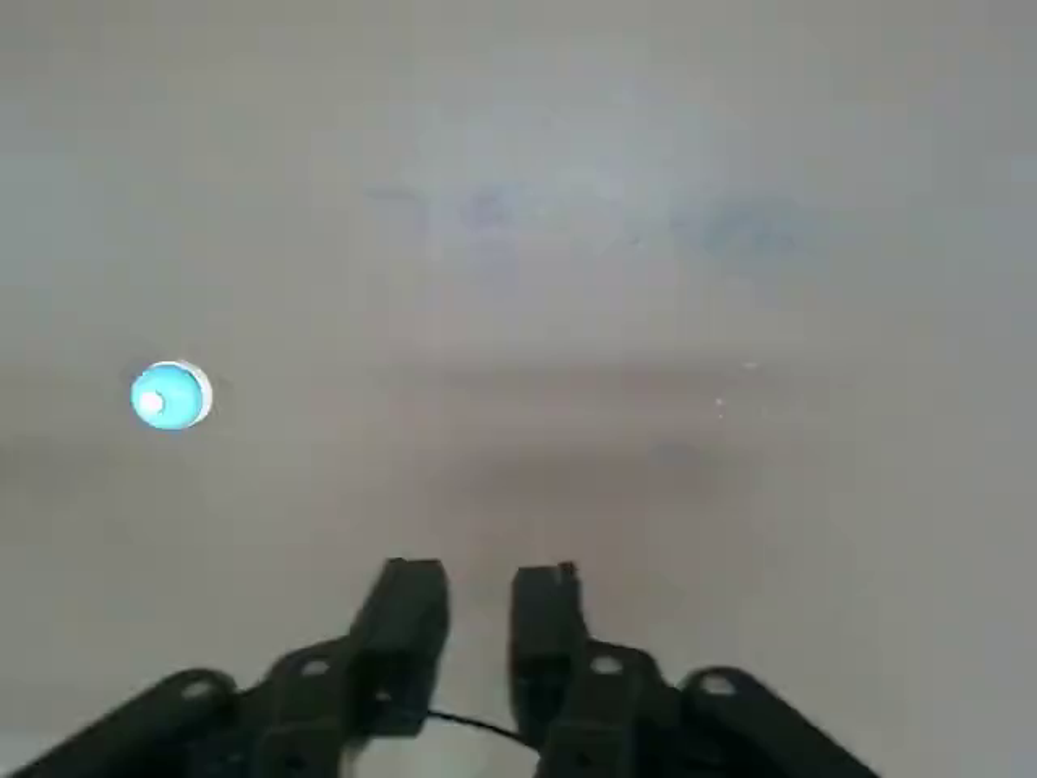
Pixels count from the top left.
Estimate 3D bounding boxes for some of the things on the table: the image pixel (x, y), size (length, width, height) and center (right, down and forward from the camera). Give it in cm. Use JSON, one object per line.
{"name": "blue and white bottle", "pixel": [174, 394], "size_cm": [5.7, 5.6, 3.8], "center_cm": [-31.0, 0.5, 55.7]}

